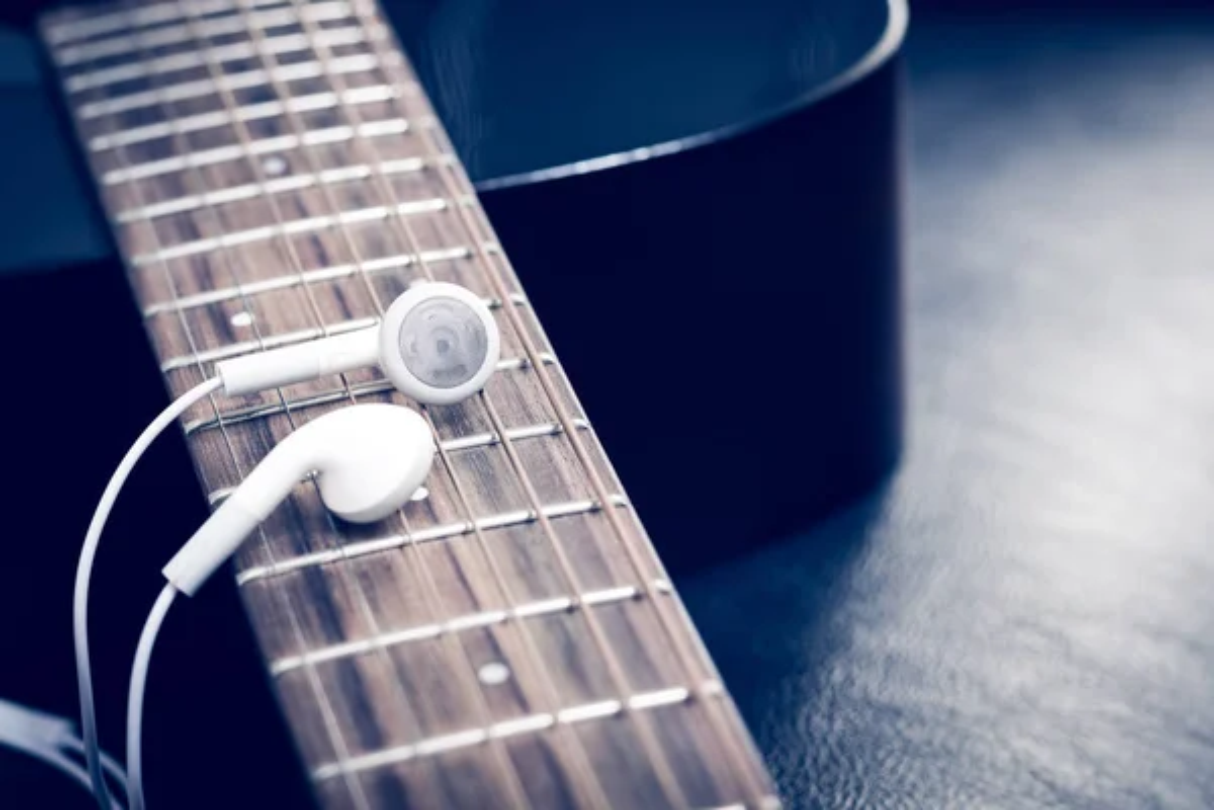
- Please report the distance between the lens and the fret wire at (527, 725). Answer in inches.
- Maybe 10.9 inches.
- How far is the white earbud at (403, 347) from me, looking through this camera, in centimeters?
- It's about 30.9 centimeters away.
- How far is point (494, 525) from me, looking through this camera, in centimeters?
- Looks like 30.2 centimeters.
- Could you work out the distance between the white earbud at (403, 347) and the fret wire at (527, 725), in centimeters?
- It's about 5.8 centimeters.
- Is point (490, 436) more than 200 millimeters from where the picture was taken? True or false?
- True
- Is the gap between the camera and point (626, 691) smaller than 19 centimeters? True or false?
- False
